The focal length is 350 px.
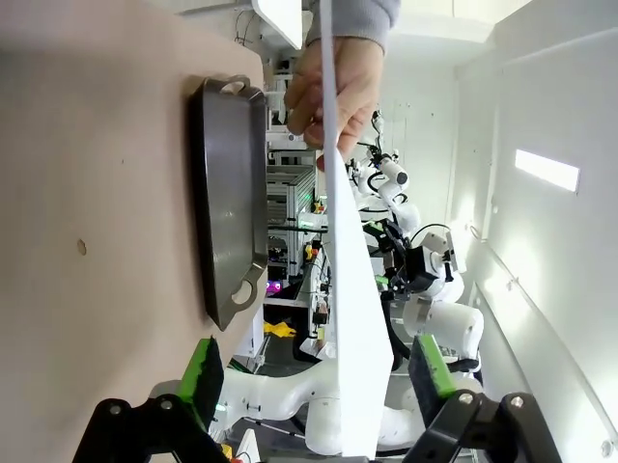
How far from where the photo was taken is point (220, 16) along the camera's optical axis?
7.949 ft

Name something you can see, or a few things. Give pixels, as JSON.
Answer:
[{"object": "sheet", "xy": [344, 289]}]

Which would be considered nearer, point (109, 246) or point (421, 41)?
point (109, 246)

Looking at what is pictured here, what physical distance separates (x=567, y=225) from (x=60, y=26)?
2890mm

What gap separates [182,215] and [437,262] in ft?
1.45

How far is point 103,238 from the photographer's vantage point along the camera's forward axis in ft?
0.96

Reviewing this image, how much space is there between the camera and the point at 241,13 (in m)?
2.81

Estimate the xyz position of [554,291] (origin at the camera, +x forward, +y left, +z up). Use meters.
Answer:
(2.221, -1.951, -0.468)

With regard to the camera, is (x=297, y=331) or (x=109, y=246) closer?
(x=109, y=246)

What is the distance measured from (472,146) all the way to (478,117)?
41.4cm

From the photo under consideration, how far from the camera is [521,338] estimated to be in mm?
2638

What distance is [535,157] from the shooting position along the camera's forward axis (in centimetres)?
257.9

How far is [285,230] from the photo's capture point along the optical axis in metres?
2.18

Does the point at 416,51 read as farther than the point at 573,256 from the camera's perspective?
Yes

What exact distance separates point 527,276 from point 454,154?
2.66m

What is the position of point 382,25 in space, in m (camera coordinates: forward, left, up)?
(0.259, -0.066, 0.179)

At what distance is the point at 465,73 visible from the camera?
4259mm

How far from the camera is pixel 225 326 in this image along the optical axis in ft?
1.81
